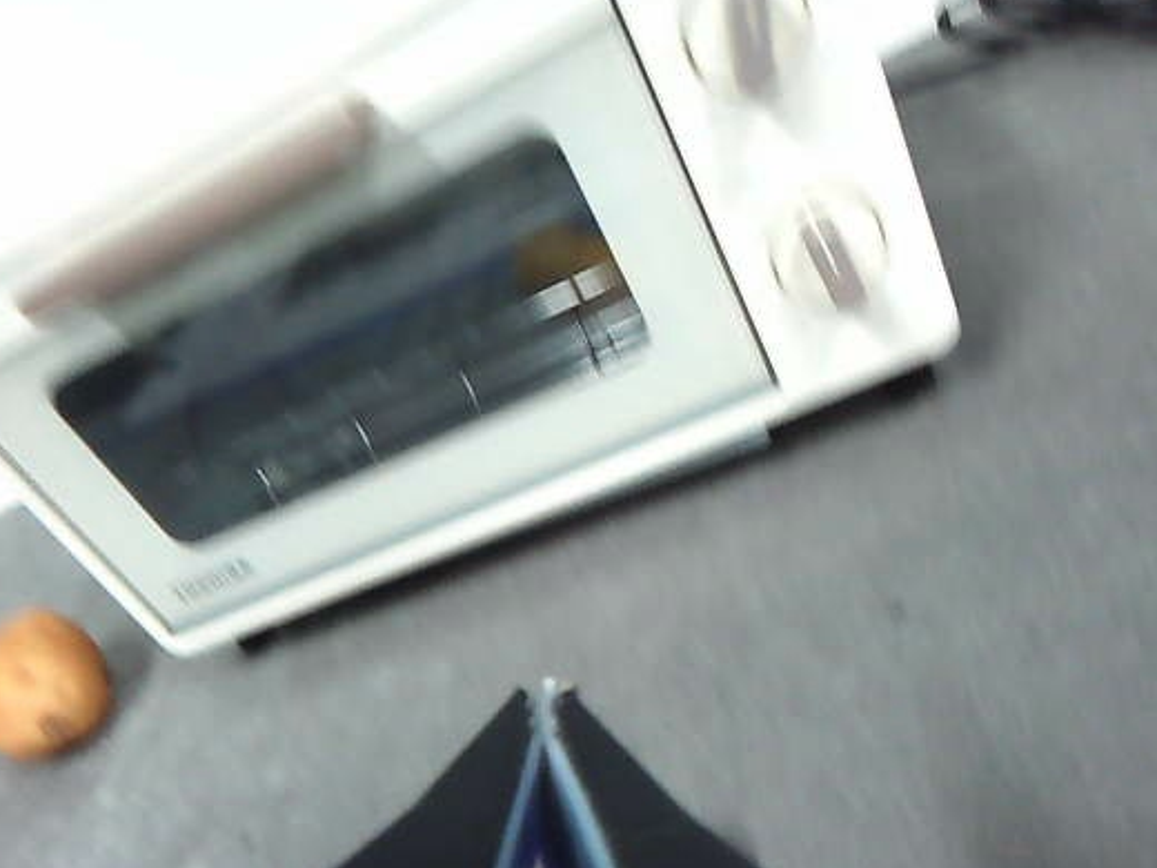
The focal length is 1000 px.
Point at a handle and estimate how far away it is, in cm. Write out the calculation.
Position in the image: (203, 205)
Edges: (32, 317), (377, 114)
Span in the image = √((377 − 32)² + (317 − 114)²) = 400 px
Physical span ≈ 13.3 cm
Distance from the camera = focal length × physical span ÷ span in the image = 1000 × 13.3 ÷ 400 = 33.2 cm
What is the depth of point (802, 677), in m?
0.307
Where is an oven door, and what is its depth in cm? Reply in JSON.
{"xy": [403, 366], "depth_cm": 37.5}
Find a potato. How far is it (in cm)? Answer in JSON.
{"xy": [36, 684], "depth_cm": 47.7}
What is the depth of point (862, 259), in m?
0.333
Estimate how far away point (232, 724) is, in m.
0.442
